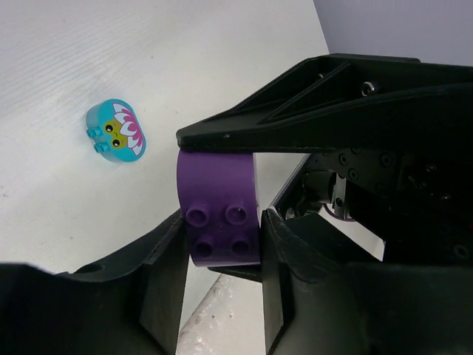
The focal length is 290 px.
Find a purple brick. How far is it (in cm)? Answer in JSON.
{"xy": [216, 183], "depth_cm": 11.7}
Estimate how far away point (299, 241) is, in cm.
10.0
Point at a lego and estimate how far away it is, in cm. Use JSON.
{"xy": [114, 129], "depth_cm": 27.2}
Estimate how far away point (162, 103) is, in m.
0.341
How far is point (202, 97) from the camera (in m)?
0.381
